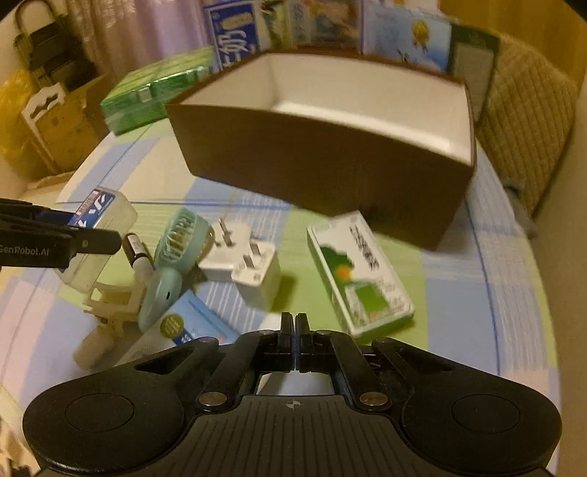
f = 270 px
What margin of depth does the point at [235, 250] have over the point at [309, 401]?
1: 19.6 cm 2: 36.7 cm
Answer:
1
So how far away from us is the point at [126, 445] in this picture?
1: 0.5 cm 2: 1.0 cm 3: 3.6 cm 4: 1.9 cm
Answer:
3
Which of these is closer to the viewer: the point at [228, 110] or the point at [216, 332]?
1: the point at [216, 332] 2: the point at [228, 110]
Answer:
1
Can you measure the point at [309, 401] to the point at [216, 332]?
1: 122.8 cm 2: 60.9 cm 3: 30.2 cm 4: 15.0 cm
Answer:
4
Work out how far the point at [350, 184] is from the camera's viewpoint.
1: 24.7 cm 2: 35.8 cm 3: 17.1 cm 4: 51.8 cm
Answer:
1
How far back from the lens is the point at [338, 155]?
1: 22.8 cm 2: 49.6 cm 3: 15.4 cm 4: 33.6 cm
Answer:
1
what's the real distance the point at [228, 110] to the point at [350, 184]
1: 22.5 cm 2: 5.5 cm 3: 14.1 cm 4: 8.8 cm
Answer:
3
